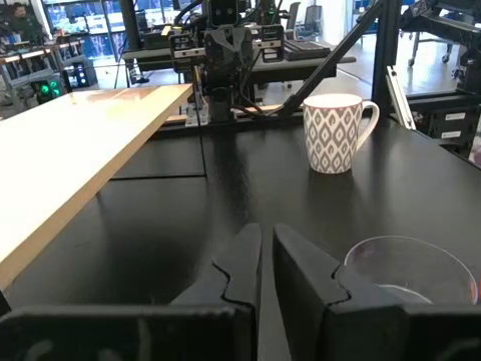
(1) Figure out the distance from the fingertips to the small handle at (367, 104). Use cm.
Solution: Looks like 43.2 cm.
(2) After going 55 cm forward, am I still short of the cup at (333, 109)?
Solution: no
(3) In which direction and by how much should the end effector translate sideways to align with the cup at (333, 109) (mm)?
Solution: Estimate: 119 mm right.
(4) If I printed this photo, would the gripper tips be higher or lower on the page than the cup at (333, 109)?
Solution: In the photo, the gripper tips appear lower than the cup at (333, 109).
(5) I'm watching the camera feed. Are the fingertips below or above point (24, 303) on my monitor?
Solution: In the picture, the fingertips are above point (24, 303).
